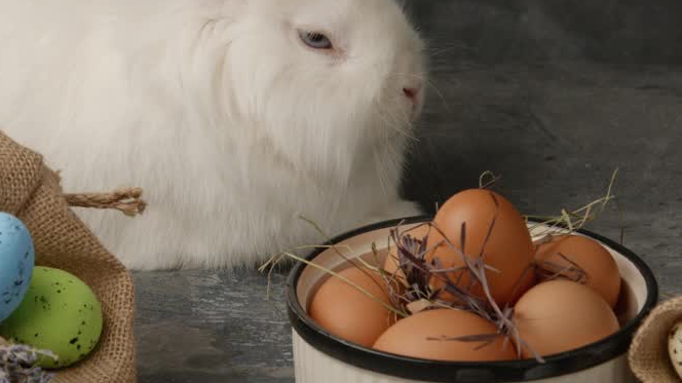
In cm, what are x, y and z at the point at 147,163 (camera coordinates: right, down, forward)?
(-40, -6, 317)

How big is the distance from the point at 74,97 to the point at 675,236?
1329 mm

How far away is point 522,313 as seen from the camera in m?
2.38

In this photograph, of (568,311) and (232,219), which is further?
(232,219)

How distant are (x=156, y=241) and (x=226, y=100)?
39 cm

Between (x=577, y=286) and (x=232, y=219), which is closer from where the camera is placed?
(x=577, y=286)

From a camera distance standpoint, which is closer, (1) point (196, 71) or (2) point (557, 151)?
(1) point (196, 71)

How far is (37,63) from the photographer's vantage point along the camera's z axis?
3.30 m

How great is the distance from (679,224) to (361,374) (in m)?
1.29

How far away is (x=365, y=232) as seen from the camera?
2.74 metres

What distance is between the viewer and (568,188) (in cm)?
369

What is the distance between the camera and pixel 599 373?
2382 millimetres

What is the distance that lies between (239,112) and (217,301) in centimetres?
39

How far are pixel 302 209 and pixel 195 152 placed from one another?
0.83 ft

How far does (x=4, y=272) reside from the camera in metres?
2.31

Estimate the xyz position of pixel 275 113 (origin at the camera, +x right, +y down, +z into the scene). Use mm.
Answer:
(-127, -152, 3007)

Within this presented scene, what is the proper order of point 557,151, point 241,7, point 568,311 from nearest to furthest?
point 568,311
point 241,7
point 557,151

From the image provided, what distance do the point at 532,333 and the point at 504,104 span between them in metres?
2.02

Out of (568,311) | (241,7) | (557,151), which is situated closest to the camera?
(568,311)

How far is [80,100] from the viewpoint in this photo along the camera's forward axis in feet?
10.6

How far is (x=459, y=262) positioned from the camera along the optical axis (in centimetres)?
244

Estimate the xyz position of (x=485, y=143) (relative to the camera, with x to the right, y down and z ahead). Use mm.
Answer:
(374, -125, 4020)

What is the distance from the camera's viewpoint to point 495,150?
13.0ft
